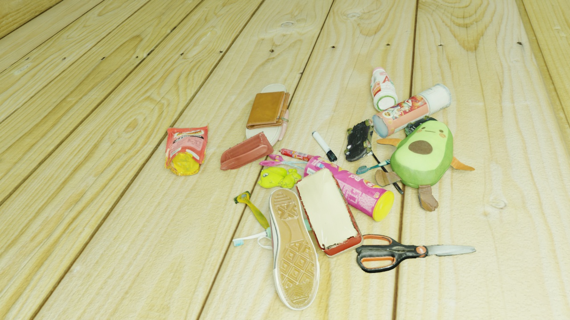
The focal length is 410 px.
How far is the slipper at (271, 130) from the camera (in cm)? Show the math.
Edges: (284, 85), (268, 141)
Real span across the line of sight ≈ 17.3 cm
Span in the image = √((284 - 268)² + (141 - 85)²) = 58 px
Depth = focal length × real span / span in the image = 410 × 17.3 / 58 = 122.3 cm
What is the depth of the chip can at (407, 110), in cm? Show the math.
Edges: (374, 129), (449, 91)
Real span across the line of sight ≈ 22.7 cm
Span in the image = √((449 - 374)² + (129 - 91)²) = 84 px
Depth = focal length × real span / span in the image = 410 × 22.7 / 84 = 110.8 cm
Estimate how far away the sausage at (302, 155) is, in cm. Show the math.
Edges: (281, 149), (318, 157)
Real span across the line of sight ≈ 10.0 cm
Span in the image = √((318 - 281)² + (157 - 149)²) = 38 px
Depth = focal length × real span / span in the image = 410 × 10.0 / 38 = 107.9 cm
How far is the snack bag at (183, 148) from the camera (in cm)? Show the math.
Edges: (186, 128), (186, 175)
Real span across the line of sight ≈ 13.7 cm
Span in the image = 175 - 128 = 47 px
Depth = focal length × real span / span in the image = 410 × 13.7 / 47 = 119.5 cm
